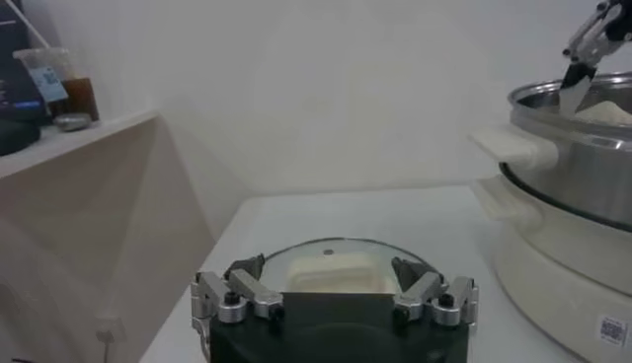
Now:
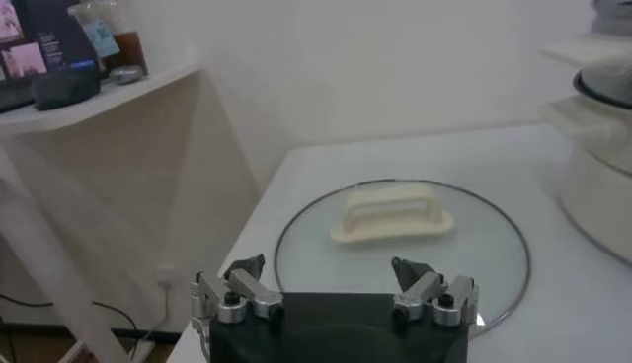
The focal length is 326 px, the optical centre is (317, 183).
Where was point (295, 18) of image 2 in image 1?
[254, 74]
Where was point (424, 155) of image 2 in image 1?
[375, 211]
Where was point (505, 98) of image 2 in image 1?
[450, 158]
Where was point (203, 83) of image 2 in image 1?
[160, 130]
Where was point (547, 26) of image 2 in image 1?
[484, 97]
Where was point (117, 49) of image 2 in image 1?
[65, 95]
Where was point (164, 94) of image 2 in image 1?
[117, 138]
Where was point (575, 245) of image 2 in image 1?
[506, 315]
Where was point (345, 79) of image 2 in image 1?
[301, 133]
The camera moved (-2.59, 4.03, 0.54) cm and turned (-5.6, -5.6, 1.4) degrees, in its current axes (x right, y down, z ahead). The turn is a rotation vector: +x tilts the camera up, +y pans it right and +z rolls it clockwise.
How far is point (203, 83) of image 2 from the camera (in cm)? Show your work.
Same point in image 1: (160, 130)
Lens distortion: small
With the camera's turn undone = (160, 130) rotated by (5.6, 5.6, -1.4) degrees = (193, 103)
Parallax in y = 103 − 83 = 20 px
Pixels from centre = 103 − 183 = -80 px
Depth = (focal length × move down − pixels from centre × move ahead) ÷ parallax = (326 × 4.03 − (-80) × 0.54) ÷ 20 = (1313.78 − (-43.2)) ÷ 20 = 1356.98 ÷ 20 = 67.8 cm
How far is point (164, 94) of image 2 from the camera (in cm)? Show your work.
Same point in image 1: (117, 138)
Lens distortion: small
With the camera's turn undone = (117, 138) rotated by (5.6, 5.6, -1.4) degrees = (154, 113)
Parallax in y = 113 − 94 = 19 px
Pixels from centre = 113 − 183 = -70 px
Depth = (focal length × move down − pixels from centre × move ahead) ÷ parallax = (326 × 4.03 − (-70) × 0.54) ÷ 19 = (1313.78 − (-37.8)) ÷ 19 = 1351.58 ÷ 19 = 71.1 cm
